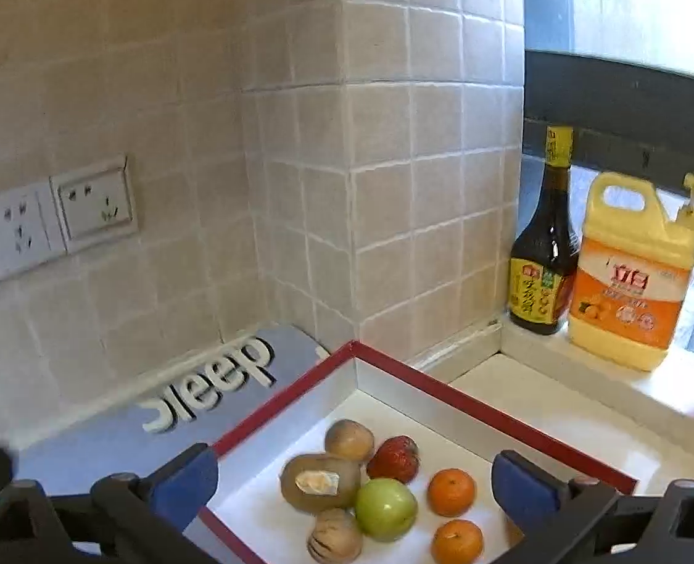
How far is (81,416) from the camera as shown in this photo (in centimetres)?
46.6

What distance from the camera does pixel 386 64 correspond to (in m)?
0.375

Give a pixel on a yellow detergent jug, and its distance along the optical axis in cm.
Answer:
[633, 276], 45.3 cm

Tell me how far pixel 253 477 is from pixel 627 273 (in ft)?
1.503

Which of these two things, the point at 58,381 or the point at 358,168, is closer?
the point at 358,168

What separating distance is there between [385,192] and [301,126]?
0.102m

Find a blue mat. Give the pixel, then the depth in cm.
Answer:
(121, 430), 45.5 cm

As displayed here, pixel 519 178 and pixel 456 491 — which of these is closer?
pixel 456 491

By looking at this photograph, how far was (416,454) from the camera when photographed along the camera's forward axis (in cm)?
37.4

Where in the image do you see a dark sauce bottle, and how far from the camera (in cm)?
[543, 251], 53.7 cm

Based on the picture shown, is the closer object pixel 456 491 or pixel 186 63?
pixel 456 491

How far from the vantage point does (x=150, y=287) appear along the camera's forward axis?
499mm

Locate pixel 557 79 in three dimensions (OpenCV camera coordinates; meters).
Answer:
(0.266, -0.270, 0.510)

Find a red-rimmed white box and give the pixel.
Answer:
(485,402)

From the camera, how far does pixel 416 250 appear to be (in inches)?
18.52

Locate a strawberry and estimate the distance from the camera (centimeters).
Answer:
(394,459), 36.5 centimeters

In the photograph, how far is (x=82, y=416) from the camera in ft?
1.534

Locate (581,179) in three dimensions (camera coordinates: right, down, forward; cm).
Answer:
(28.8, -13.5, 50.9)

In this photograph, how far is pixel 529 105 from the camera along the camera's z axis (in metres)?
0.548

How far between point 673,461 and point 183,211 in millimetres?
634

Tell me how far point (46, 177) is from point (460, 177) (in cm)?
43.3

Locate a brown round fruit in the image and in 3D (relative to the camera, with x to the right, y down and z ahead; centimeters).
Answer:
[334, 545], at (-1.1, 19.0, 29.4)

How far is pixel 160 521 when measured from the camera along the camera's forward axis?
66mm
